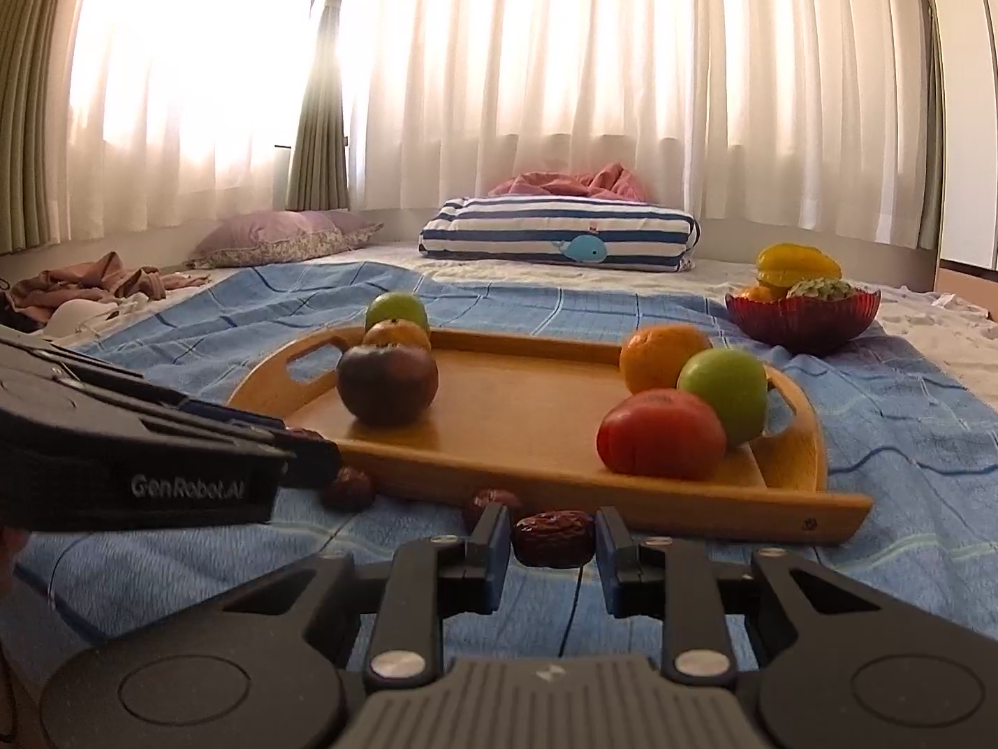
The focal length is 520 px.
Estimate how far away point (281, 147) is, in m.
1.577
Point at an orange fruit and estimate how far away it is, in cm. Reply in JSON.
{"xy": [654, 355], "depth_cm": 33.1}
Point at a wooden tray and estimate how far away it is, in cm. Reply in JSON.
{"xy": [517, 409], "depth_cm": 34.7}
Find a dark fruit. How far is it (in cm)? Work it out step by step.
Location: (549, 538)
Opposite edges: (553, 511), (553, 567)
Apparent size = 567 - 511 = 56 px
Real size ~ 1.6 cm
Depth = focal length * real size / apparent size = 520 * 1.6 / 56 = 14.9 cm
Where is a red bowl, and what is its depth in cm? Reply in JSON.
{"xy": [797, 323], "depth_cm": 57.1}
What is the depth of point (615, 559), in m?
0.098
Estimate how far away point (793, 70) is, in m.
1.413
